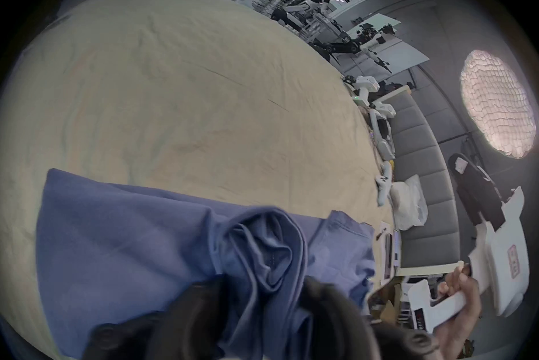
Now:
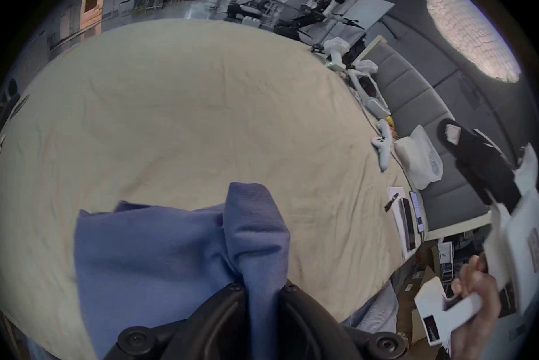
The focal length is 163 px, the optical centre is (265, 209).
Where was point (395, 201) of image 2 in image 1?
[383, 234]
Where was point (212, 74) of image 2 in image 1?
[273, 71]
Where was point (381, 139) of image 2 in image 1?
[384, 178]
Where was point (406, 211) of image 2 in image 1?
[389, 245]
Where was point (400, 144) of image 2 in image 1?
[395, 187]
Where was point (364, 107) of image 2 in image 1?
[375, 146]
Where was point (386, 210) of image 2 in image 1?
[376, 240]
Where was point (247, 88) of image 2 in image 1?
[300, 98]
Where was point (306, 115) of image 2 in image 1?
[337, 140]
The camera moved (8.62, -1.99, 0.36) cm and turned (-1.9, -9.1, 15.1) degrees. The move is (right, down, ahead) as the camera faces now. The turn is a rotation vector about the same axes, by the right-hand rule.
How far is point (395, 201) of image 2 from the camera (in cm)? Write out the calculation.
In image 1: (383, 234)
Lens distortion: too large to triangulate
Depth ≈ 37.1 cm
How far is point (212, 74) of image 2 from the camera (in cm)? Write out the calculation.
In image 1: (273, 71)
Lens distortion: too large to triangulate
Depth ≈ 23.8 cm
